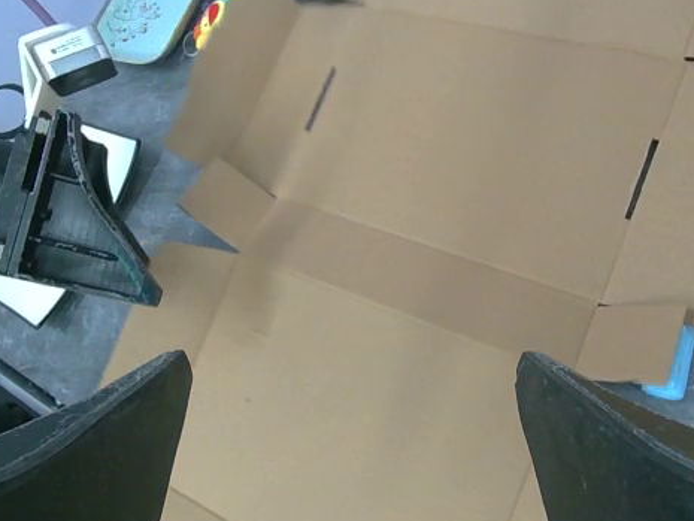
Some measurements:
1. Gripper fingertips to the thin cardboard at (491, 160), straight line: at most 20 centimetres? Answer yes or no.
No.
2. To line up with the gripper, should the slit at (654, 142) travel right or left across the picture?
Left.
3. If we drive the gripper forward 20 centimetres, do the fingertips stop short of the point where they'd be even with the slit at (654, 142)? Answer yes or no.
Yes.
